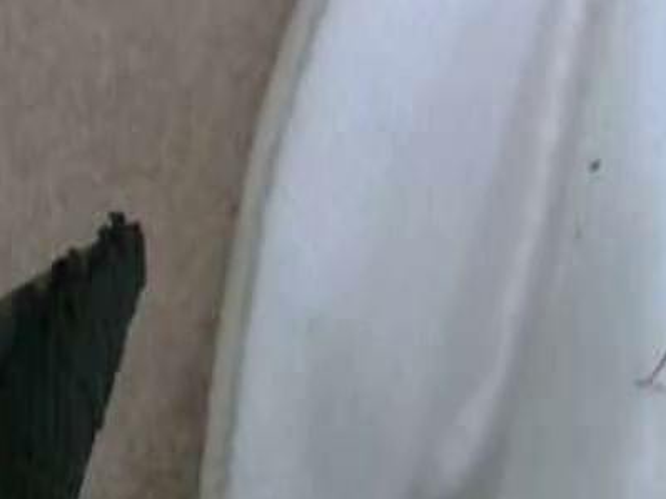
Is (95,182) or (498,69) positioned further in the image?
(95,182)

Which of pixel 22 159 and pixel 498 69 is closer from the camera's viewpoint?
pixel 498 69

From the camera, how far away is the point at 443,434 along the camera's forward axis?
0.497 ft

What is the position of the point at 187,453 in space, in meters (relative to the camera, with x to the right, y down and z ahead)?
(-0.031, 0.033, 0.181)

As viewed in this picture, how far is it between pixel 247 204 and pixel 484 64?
0.181 ft

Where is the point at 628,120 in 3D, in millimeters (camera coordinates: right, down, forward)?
(59, -19, 158)

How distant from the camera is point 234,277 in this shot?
18.0 centimetres

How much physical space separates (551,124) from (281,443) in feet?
0.233

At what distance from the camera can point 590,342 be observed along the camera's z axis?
0.490 feet

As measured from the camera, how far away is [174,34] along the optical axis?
21.0 centimetres

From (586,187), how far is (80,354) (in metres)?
0.096

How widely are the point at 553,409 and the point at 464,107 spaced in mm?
50

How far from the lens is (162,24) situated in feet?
0.693

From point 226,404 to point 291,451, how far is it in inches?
0.73

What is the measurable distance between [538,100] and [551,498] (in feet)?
0.192

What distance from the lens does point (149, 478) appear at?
182 mm

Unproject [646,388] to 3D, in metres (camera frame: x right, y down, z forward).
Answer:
(0.058, 0.019, 0.146)

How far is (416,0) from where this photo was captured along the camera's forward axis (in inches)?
6.95

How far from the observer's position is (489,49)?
168mm

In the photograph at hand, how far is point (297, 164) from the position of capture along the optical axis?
0.574 ft
